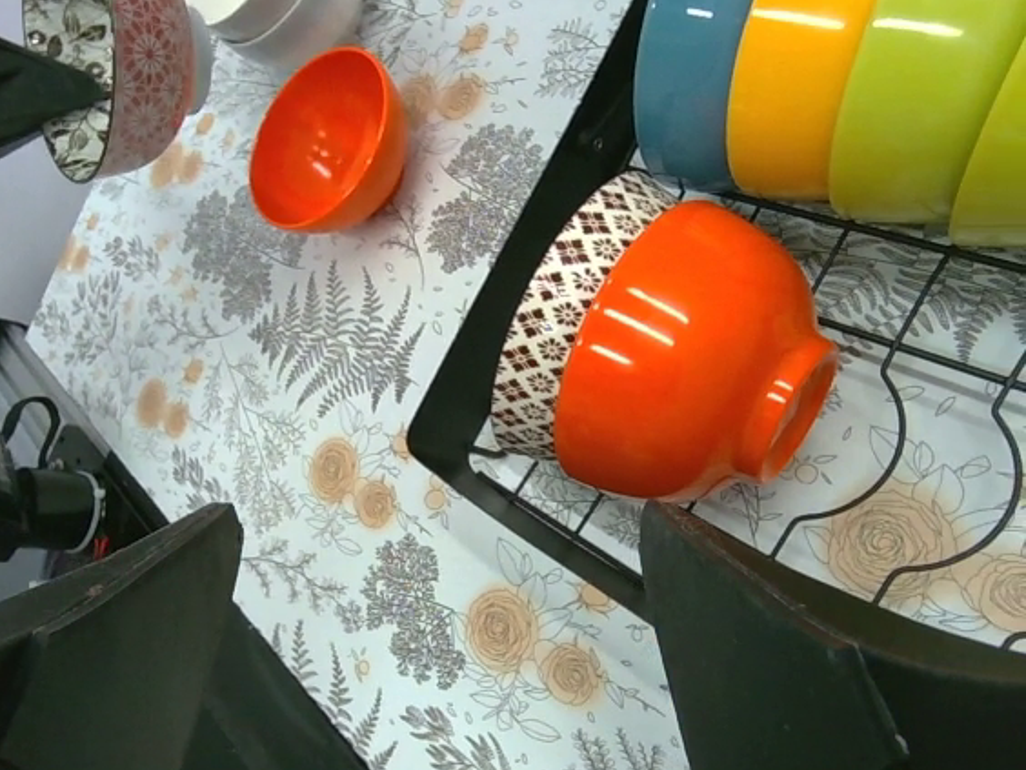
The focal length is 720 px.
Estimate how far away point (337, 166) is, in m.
0.445
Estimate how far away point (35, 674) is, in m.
0.075
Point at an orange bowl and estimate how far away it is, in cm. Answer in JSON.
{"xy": [328, 155], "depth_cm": 44.7}
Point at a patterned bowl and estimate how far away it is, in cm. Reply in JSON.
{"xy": [619, 210], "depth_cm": 23.1}
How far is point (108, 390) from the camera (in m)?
0.607
